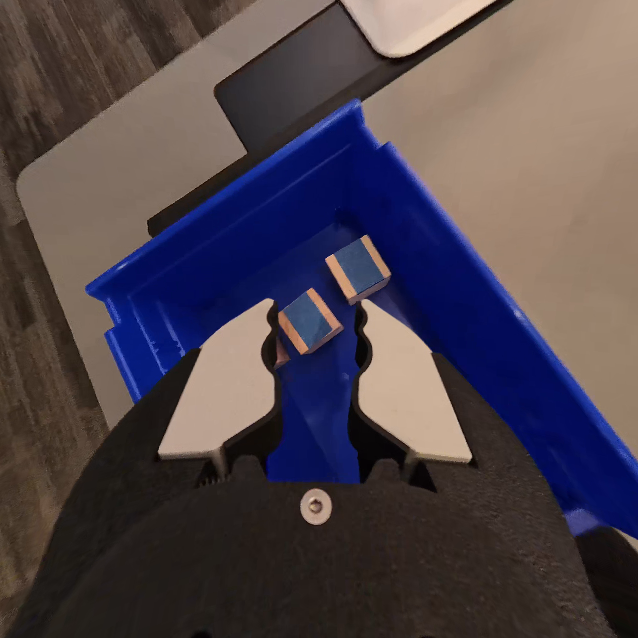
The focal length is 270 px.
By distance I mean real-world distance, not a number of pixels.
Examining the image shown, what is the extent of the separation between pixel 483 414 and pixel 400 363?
0.086 feet

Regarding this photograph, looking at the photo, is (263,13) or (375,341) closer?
(375,341)

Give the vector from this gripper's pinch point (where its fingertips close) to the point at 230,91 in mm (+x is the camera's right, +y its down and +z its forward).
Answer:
(-96, -241, 150)

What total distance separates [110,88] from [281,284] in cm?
174.6

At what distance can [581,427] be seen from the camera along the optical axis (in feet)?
0.43

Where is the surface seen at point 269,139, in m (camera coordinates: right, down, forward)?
(-0.052, -0.188, 0.280)

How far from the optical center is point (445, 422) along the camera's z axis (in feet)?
0.23

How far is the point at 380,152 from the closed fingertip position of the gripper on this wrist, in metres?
0.10

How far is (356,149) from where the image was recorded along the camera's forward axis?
186 mm

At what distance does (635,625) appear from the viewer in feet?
0.58

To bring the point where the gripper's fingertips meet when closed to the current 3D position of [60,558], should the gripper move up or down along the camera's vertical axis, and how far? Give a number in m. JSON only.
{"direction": "down", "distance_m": 0.049}

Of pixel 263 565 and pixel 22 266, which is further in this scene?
pixel 22 266

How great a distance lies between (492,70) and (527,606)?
368mm

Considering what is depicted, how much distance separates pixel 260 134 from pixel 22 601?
77.06 inches

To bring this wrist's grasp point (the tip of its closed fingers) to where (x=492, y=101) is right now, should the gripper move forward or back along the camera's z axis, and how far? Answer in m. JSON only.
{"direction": "forward", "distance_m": 0.102}

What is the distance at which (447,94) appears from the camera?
0.25 m

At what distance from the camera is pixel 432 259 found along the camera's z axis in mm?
175

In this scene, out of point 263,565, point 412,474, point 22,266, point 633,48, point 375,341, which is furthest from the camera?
point 22,266

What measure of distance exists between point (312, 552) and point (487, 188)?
0.29 meters

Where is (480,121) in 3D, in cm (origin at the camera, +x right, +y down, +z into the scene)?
(14.9, -18.2, 24.7)

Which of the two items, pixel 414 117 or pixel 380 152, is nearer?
pixel 380 152

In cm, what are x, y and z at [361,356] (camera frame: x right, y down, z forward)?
(1.7, 1.5, 10.6)

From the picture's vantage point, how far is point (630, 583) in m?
0.18

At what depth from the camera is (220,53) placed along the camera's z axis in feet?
0.99

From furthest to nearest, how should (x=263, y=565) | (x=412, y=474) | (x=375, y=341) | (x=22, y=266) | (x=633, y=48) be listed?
(x=22, y=266) → (x=633, y=48) → (x=375, y=341) → (x=412, y=474) → (x=263, y=565)

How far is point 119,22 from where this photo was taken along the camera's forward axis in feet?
4.27

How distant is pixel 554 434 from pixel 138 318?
281 millimetres
